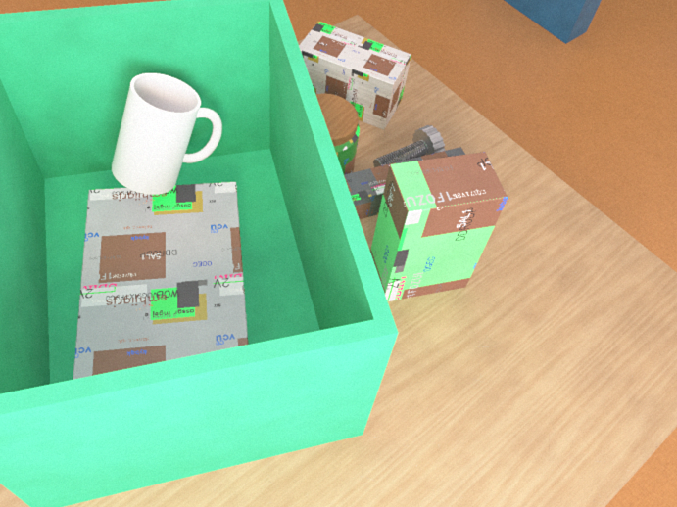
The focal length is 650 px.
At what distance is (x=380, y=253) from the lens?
2.320 ft

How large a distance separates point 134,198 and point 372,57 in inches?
13.93

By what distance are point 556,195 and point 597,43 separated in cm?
146.9

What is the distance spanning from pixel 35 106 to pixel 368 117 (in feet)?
1.325

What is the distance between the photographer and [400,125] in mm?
888

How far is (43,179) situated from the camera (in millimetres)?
778

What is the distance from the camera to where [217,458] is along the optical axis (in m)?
0.587

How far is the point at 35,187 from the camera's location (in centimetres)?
73.0

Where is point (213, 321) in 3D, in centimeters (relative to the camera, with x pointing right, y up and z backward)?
(-12.0, -6.5, -62.6)

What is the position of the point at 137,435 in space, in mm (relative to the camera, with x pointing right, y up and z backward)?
(-151, -136, -493)

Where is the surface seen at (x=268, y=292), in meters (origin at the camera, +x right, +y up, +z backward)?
(-0.077, -0.043, -0.722)

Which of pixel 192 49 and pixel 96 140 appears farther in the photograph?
pixel 96 140

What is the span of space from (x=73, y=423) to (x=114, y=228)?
0.899ft

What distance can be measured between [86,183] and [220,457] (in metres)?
0.385

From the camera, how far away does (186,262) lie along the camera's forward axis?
660 mm

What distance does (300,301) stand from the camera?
0.719m

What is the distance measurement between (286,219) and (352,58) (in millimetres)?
231

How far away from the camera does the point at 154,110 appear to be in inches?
24.46

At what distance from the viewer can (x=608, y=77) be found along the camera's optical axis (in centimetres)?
198.2
